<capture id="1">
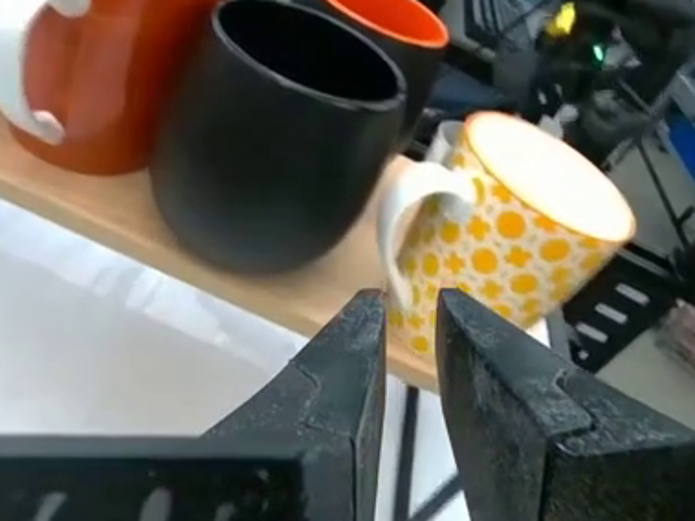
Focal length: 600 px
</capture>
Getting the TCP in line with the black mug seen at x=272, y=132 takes 43 mm to the left and 10 mm up.
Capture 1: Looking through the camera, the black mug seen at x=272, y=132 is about 226 mm away.
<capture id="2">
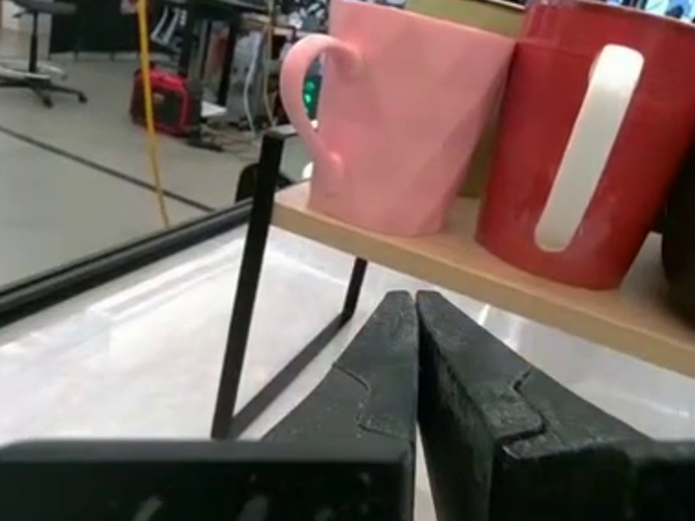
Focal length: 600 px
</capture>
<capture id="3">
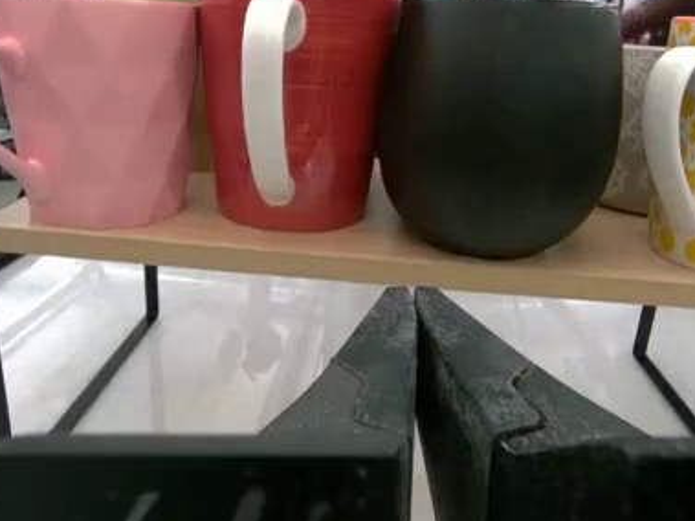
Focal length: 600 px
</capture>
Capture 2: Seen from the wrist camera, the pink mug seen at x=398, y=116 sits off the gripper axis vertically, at 8 mm up.
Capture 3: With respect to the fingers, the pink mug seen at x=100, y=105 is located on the left.
